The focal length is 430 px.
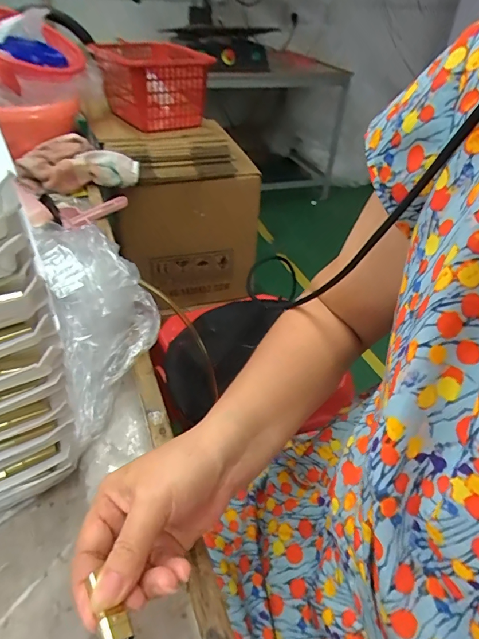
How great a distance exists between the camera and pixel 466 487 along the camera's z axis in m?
0.18

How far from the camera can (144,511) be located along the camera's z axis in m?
0.24

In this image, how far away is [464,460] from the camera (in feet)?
0.60

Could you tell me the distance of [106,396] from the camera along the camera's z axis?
41.7 centimetres

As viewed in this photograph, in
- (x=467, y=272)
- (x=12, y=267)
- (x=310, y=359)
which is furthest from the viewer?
(x=310, y=359)

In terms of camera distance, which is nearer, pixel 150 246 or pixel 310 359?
pixel 310 359

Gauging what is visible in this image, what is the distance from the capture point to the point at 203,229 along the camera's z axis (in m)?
0.95

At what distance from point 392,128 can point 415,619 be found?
280mm

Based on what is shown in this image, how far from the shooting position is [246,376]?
1.144 ft

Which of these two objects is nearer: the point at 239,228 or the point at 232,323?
the point at 232,323

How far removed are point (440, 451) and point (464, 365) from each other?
0.04 metres

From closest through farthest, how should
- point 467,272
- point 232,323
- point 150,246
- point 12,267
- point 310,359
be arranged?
point 467,272, point 12,267, point 310,359, point 232,323, point 150,246

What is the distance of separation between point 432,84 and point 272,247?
6.276 ft

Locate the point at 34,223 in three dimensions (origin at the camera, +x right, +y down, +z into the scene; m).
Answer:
(-0.278, -0.130, 0.582)

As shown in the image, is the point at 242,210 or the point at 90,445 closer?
the point at 90,445

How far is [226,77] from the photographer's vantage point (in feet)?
5.77

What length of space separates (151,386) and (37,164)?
540 mm

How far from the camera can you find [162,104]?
853mm

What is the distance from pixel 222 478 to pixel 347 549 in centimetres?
10.2

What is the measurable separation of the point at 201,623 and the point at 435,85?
0.35 meters

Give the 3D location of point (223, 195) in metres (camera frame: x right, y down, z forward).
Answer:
(-0.033, -0.264, 0.913)

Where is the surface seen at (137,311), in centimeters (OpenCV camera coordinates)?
(-11.3, -0.9, 47.8)

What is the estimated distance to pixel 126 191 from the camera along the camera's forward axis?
80.5 cm
